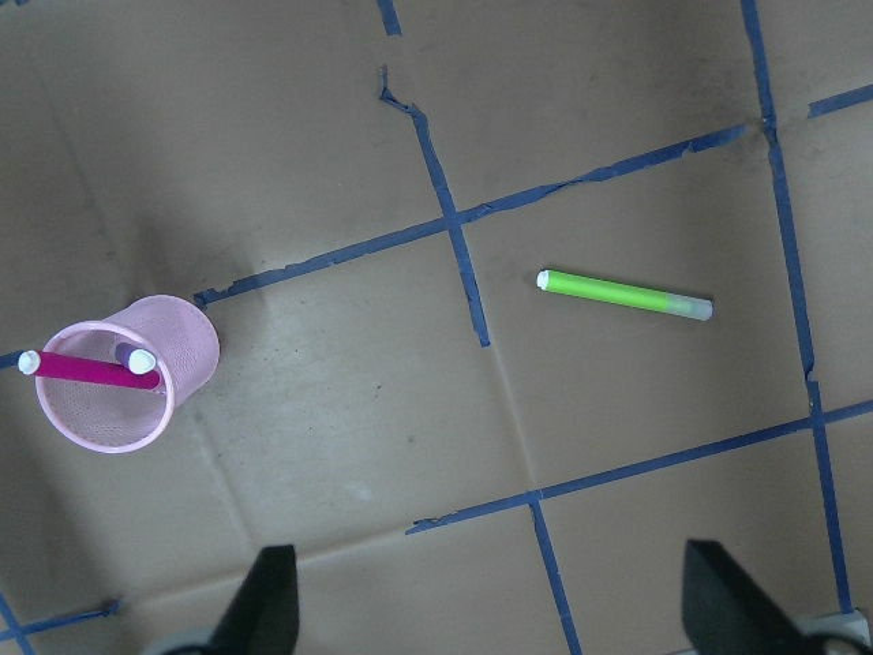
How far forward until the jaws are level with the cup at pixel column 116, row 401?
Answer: Approximately 0.302 meters.
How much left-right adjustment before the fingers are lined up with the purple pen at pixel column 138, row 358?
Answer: Approximately 0.196 meters to the left.
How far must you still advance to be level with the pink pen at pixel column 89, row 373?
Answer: The pink pen at pixel column 89, row 373 is 0.255 meters ahead.
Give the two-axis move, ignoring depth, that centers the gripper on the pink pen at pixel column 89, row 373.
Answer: Translate 0.242 meters to the left and 0.005 meters up.
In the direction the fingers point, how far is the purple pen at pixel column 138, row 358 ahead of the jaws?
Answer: Around 0.228 meters forward.
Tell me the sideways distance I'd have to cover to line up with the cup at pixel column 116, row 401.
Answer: Estimate: 0.249 meters to the left.
